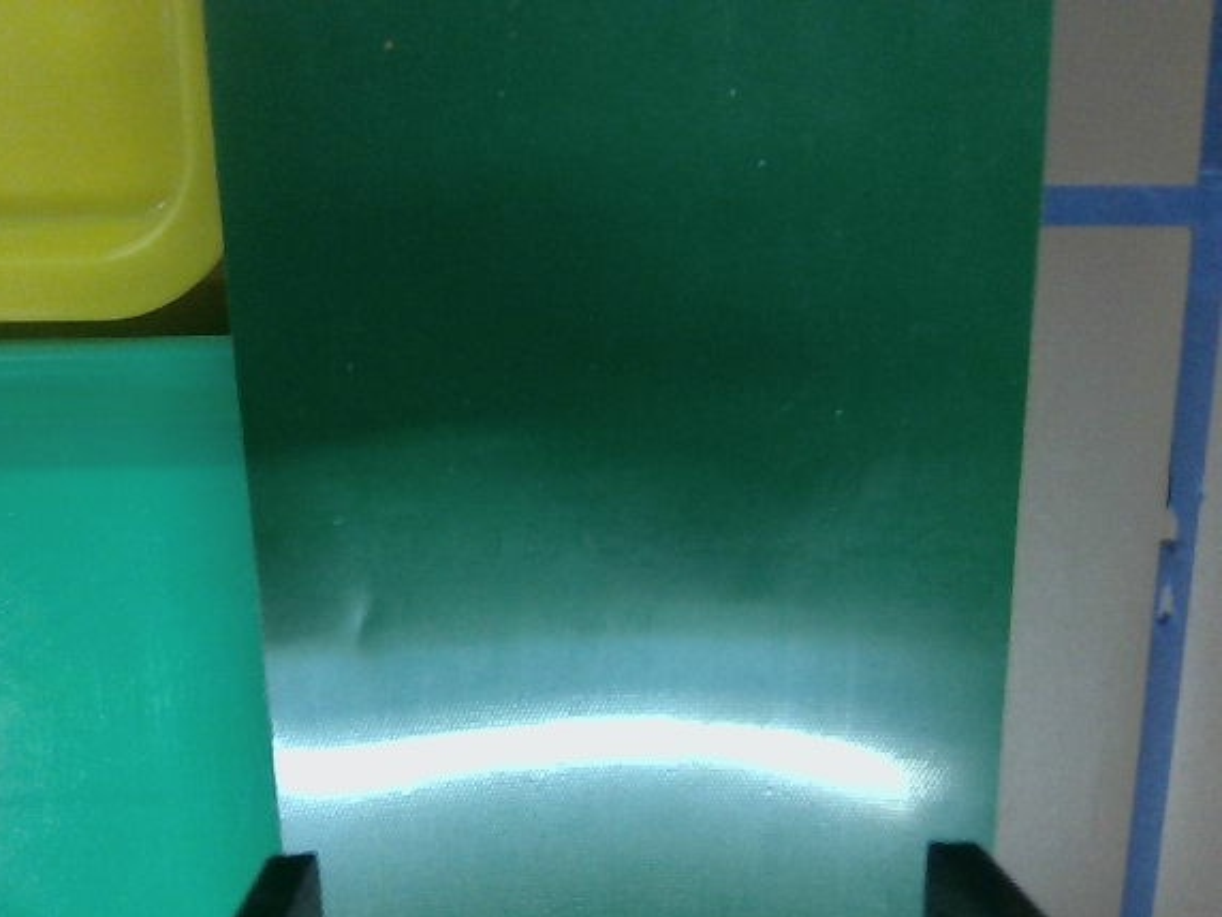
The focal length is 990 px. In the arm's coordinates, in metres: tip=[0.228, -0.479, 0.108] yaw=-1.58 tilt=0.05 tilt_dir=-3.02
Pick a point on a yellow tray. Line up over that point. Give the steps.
Yellow tray: pixel (37, 165)
Going straight down, the gripper lands at: (599, 763)
Error right in the image ≈ -0.132 m
Error up in the image ≈ 0.131 m
Image right, in the arm's axes = (cos(yaw), sin(yaw)) = (cos(-1.58), sin(-1.58)) = (-0.009, -1.000)
Image up, in the arm's axes = (-sin(yaw), cos(yaw)) = (1.000, -0.009)
Move = error right · image right + error up · image up = -0.132 · (-0.009, -1.000) + 0.131 · (1.000, -0.009) = (0.132, 0.131) m
New position = tip + move = (0.228, -0.479) + (0.132, 0.131) = (0.360, -0.348) m
Length of the move = √(0.132² + 0.131²) = 0.186 m
Already lined up (within 0.02 m)? 0.186 ≥ 0.02, so no
